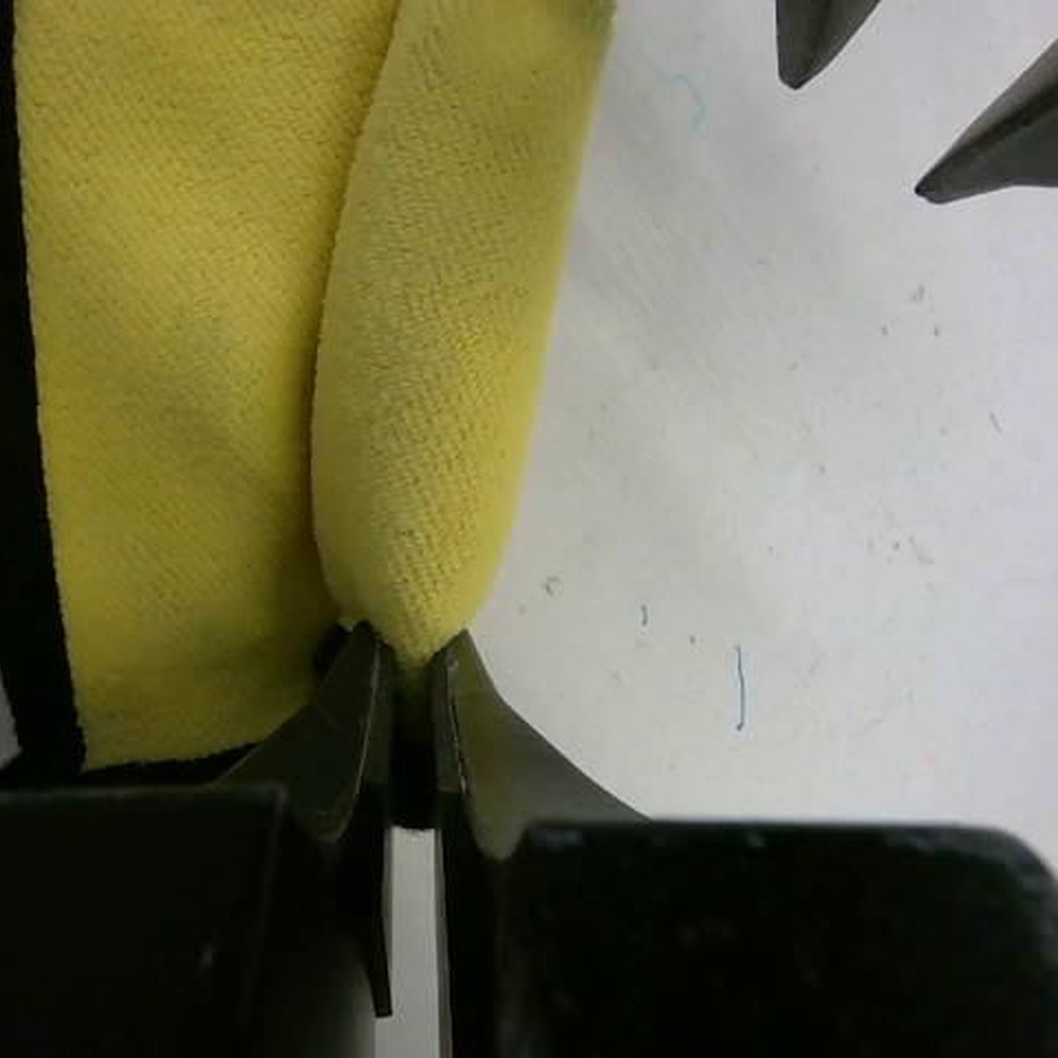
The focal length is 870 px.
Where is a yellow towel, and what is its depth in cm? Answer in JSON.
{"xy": [296, 203], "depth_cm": 13.0}
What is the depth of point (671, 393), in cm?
21.3
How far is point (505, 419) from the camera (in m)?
0.126
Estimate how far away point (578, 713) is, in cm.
20.9
